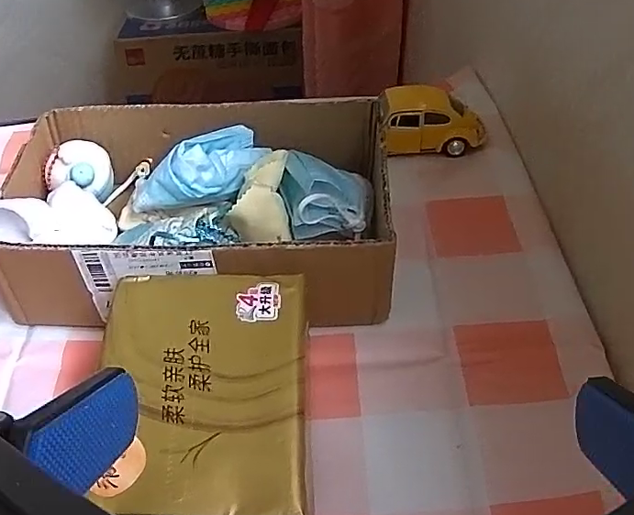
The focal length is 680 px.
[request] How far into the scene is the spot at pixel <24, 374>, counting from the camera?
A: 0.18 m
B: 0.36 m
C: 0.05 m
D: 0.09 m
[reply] B: 0.36 m
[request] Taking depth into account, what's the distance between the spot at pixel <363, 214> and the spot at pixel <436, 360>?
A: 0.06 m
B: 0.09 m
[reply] B: 0.09 m
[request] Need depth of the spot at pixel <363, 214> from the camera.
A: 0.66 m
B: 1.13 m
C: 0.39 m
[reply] C: 0.39 m
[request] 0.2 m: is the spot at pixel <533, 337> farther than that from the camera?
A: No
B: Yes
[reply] B: Yes
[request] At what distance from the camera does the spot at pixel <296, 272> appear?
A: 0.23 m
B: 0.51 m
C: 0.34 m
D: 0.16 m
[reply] C: 0.34 m
